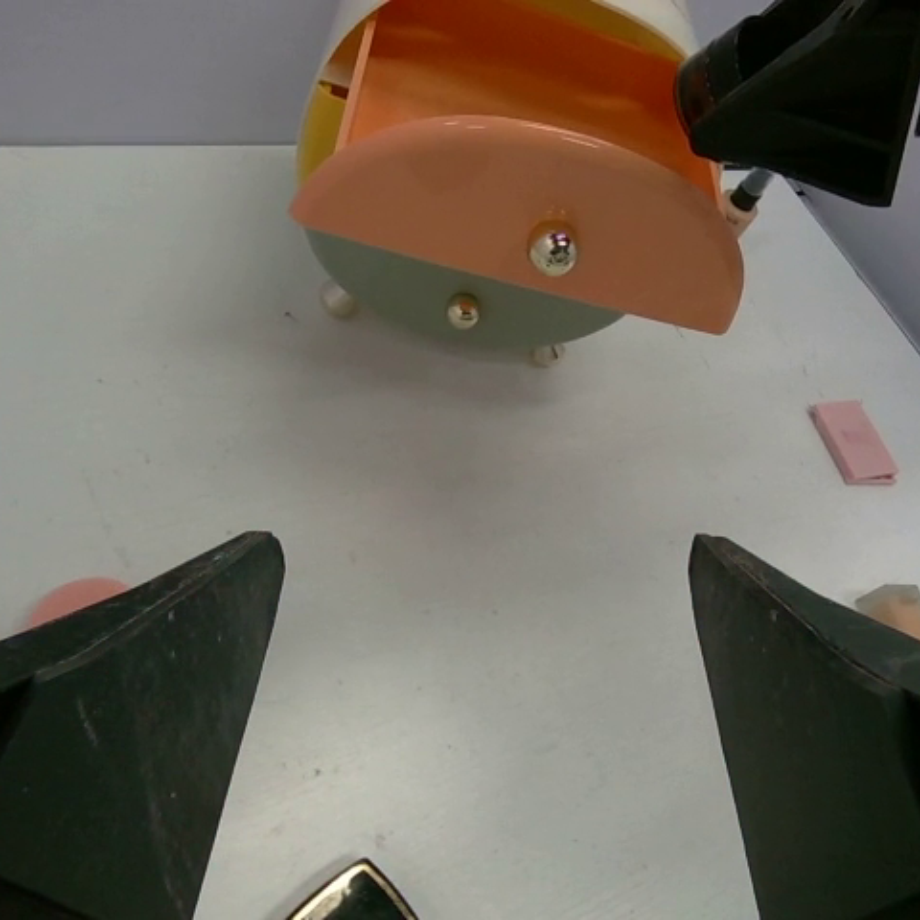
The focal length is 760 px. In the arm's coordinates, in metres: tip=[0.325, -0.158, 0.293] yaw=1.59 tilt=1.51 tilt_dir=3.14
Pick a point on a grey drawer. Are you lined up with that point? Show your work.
Grey drawer: pixel (413, 303)
Spot straight below the gripper: (305, 812)
Error right in the image ≈ 0.013 m
Error up in the image ≈ 0.297 m
Image right, in the arm's axes = (cos(yaw), sin(yaw)) = (cos(1.59), sin(1.59)) = (-0.019, 1.000)
Image up, in the arm's axes = (-sin(yaw), cos(yaw)) = (-1.000, -0.019)
Move = error right * image right + error up * image up = 0.013 * (-0.019, 1.000) + 0.297 * (-1.000, -0.019) = (-0.297, 0.007) m
Target = tip + move = (0.325, -0.158) + (-0.297, 0.007) = (0.028, -0.151) m
Distance to move = sqrt((-0.297)^2 + 0.007^2) = 0.297 m
Lined up (within 0.02 m)? 0.297 >= 0.02, so no
